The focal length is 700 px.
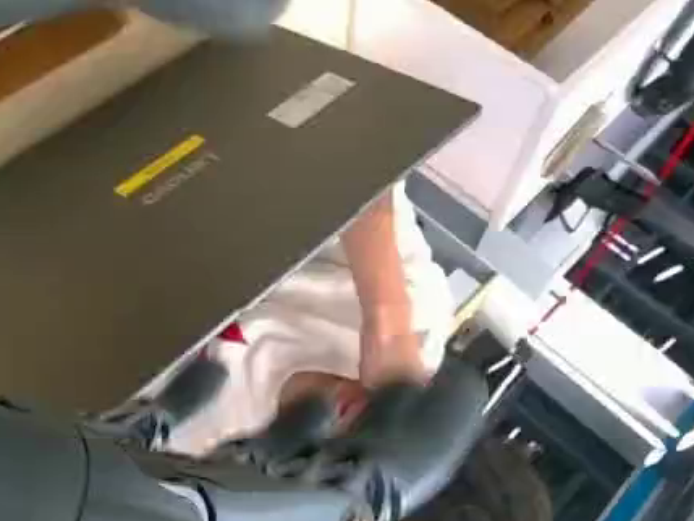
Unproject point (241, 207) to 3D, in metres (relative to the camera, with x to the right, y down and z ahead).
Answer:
(-0.068, -0.033, 0.444)

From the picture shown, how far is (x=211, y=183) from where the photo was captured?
1.519 ft

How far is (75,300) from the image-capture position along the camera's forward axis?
40.4 cm

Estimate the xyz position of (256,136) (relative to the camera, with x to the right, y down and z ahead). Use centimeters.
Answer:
(-6.4, -8.7, 49.3)

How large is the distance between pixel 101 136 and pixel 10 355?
0.195 m

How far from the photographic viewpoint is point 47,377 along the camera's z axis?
366 mm

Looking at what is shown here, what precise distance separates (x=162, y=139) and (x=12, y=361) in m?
0.196

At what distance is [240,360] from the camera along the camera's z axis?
2.562 ft

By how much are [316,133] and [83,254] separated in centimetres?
17.6

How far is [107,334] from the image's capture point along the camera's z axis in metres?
0.384

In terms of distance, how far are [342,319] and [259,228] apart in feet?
1.187

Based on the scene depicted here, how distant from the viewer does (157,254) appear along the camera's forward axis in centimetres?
42.2

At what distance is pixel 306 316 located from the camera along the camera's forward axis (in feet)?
2.568

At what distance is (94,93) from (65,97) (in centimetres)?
2.6

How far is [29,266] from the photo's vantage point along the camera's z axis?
0.426 meters

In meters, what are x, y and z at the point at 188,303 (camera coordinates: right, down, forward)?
(-0.091, 0.025, 0.394)

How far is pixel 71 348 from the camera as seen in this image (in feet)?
1.242

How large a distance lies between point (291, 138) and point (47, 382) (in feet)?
0.751
